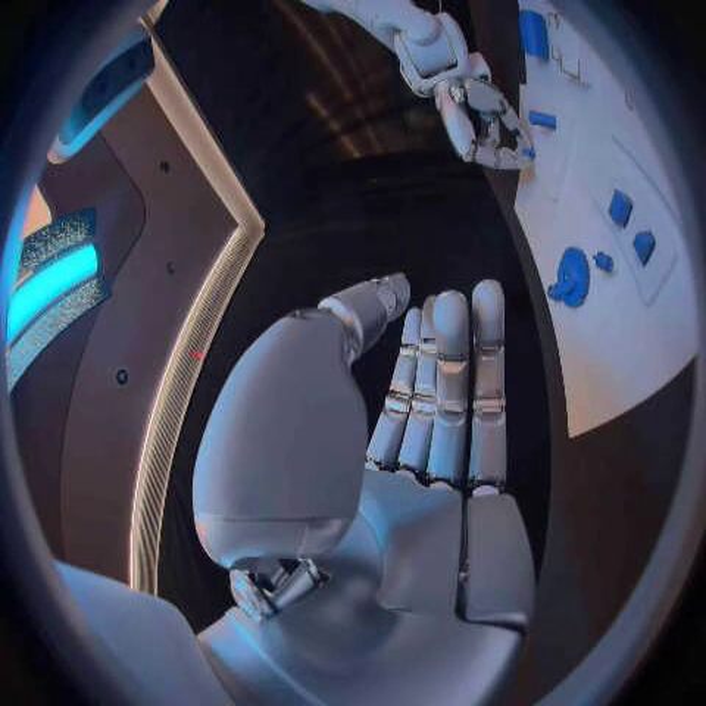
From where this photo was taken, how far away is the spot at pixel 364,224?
Approx. 103.5 cm.
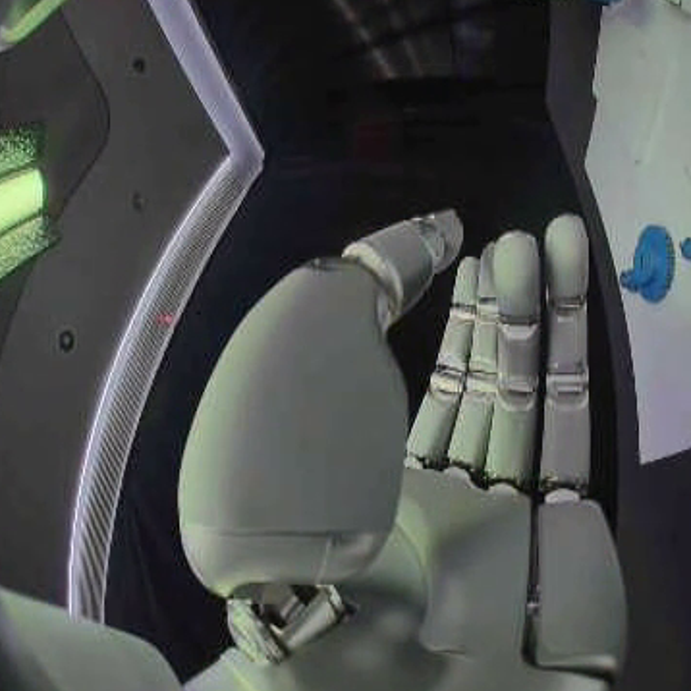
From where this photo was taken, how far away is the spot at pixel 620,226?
Approx. 18.6 cm.
